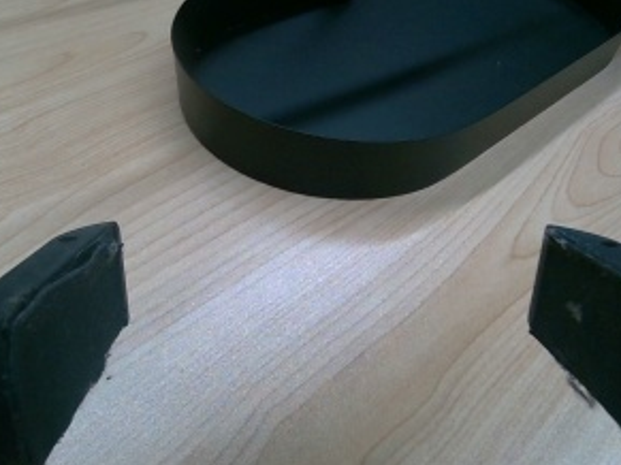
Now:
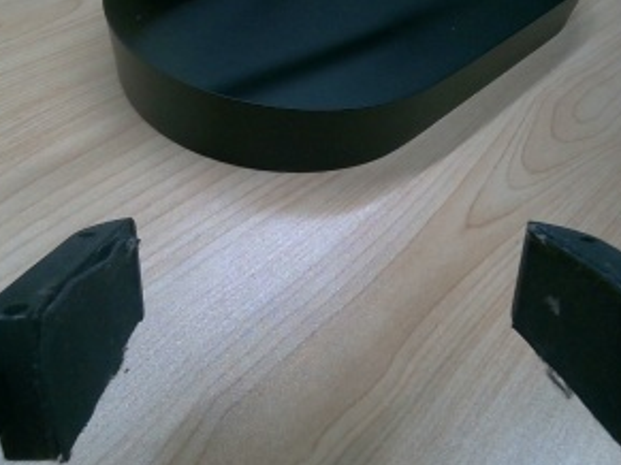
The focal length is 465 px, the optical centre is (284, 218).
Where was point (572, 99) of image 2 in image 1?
[620, 133]
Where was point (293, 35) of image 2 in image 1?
[342, 67]
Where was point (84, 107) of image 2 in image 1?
[148, 133]
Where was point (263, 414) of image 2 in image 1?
[314, 429]
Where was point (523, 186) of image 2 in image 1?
[569, 219]
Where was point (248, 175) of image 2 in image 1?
[300, 201]
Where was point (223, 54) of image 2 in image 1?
[276, 85]
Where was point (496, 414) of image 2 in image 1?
[541, 443]
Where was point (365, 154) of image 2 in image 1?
[413, 184]
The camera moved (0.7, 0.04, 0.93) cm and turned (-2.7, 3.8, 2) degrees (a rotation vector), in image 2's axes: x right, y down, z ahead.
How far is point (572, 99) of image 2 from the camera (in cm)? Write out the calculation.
Same point in image 1: (620, 133)
Lens distortion: small
Without the rotation = (620, 133) rotated by (2.7, -3.8, -2) degrees = (575, 104)
Shift in y = 104 − 99 = 5 px, too small to triangulate
Depth by eye ≈ 22.5 cm
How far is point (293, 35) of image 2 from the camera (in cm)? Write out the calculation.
Same point in image 1: (342, 67)
Lens distortion: small
Without the rotation = (342, 67) rotated by (2.7, -3.8, -2) degrees = (306, 42)
Shift in x = 306 − 293 = 13 px
Pixels from centre = 306 − 284 = 22 px
Depth = (focal length × move right − pixels from centre × move ahead) / shift = (465 × 0.7 − 22 × 0.93) / 13 = (325.5 − 20.46) / 13 = 305.04 / 13 = 23.5 cm
